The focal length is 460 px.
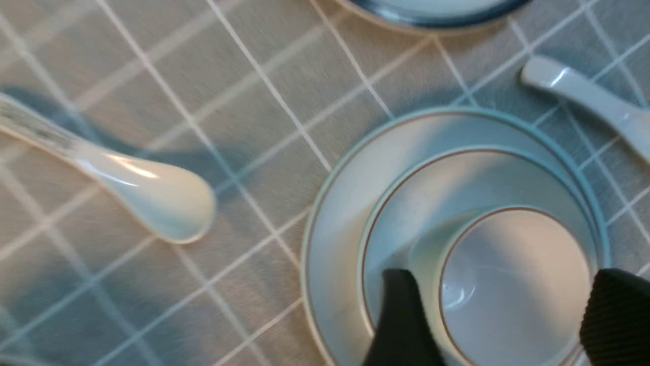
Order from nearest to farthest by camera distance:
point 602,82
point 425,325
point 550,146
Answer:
point 425,325 < point 550,146 < point 602,82

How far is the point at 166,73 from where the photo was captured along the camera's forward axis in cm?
25.8

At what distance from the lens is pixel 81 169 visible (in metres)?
0.248

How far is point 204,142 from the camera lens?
0.263 meters

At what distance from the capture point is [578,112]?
29.6 cm

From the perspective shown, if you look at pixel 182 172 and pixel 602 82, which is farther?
pixel 602 82

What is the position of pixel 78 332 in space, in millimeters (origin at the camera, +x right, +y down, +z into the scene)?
(-137, 80, 255)

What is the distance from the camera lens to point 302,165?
270 millimetres

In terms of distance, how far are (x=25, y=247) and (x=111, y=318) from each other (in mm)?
60

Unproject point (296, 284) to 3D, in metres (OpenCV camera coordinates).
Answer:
(-0.018, 0.057, 0.270)

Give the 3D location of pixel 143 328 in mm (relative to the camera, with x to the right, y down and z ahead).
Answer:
(-103, 78, 259)

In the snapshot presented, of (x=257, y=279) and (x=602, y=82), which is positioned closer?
(x=257, y=279)

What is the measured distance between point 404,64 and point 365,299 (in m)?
0.141

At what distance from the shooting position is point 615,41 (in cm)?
29.9

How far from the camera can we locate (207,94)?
26.2 cm

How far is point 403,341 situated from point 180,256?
0.200 metres

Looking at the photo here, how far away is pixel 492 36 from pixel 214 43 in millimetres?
169

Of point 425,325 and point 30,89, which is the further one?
point 30,89

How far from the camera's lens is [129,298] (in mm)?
258

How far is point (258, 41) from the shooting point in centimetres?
26.5

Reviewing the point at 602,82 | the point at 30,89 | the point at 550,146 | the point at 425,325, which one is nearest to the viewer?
the point at 425,325

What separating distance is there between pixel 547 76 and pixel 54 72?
0.285 m

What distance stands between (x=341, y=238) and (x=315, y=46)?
113 millimetres
